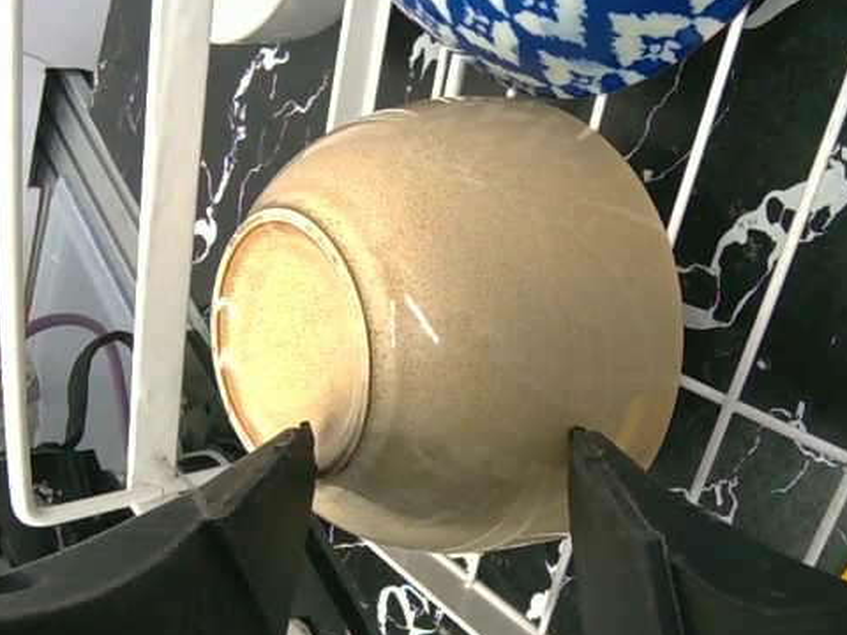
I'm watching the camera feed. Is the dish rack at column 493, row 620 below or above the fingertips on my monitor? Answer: below
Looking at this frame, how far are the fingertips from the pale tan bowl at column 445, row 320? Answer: 2.6cm
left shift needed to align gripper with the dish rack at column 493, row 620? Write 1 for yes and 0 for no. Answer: 0
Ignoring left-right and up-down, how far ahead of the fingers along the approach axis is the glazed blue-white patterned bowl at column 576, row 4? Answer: 5.5cm
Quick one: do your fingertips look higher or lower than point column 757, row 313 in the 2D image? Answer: lower
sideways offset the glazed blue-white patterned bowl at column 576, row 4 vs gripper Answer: 2.7cm right
